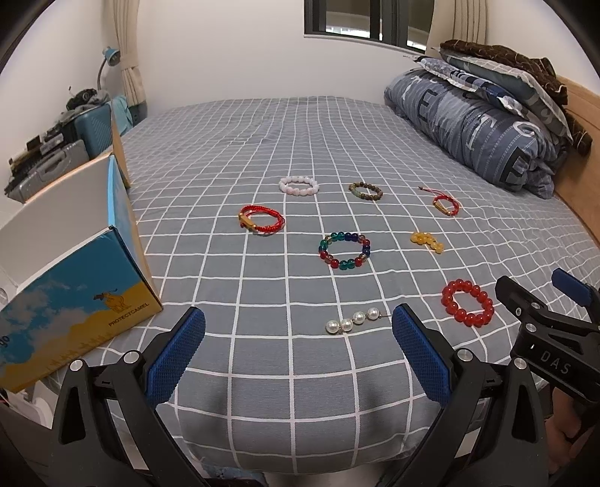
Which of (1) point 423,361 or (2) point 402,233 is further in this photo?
(2) point 402,233

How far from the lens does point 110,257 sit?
0.462 ft

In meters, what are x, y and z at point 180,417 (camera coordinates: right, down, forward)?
(-0.095, 0.138, 0.129)

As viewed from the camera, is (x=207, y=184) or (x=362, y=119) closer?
(x=207, y=184)

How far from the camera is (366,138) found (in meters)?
0.723

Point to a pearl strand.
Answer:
(353, 320)

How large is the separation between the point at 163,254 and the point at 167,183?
236 millimetres

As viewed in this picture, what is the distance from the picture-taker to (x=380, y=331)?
0.192 m

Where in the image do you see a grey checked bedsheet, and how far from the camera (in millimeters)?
(262, 375), 161 millimeters

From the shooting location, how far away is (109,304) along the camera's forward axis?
15.6 centimetres

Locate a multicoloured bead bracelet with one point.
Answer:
(345,250)

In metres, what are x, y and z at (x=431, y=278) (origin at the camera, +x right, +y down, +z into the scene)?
(0.162, 0.040, 0.246)

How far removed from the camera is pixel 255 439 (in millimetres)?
124

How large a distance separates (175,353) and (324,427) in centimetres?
12.8

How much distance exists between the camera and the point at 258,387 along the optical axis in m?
0.154

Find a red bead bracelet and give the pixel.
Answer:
(467, 302)

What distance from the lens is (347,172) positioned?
468 millimetres

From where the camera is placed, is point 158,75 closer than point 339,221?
No

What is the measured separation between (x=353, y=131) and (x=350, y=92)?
48.4 cm

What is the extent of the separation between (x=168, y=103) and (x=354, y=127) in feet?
3.537

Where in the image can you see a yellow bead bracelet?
(426,241)

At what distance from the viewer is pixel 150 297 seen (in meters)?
0.191
